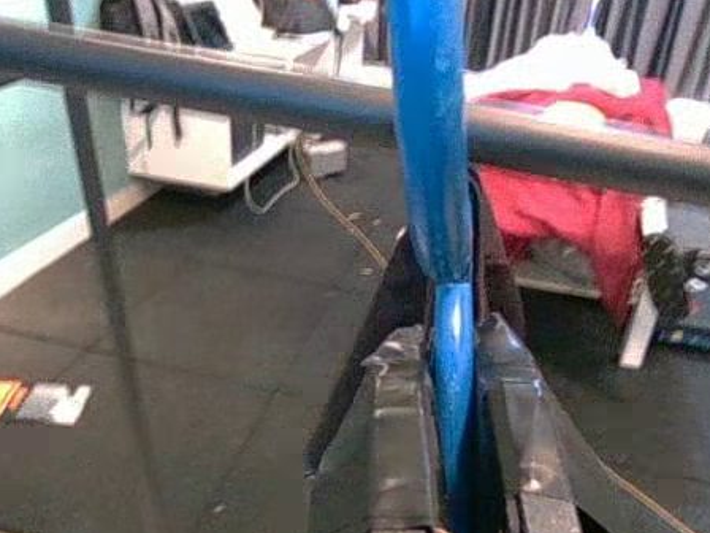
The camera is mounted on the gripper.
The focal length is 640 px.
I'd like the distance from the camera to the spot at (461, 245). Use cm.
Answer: 8.0 centimetres
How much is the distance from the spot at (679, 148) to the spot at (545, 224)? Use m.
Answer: 1.014 metres
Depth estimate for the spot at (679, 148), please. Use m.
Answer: 0.197 metres
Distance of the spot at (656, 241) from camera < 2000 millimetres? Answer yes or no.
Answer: yes
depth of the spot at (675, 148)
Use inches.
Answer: 7.7 inches
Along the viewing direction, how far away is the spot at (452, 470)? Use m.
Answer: 0.080 metres
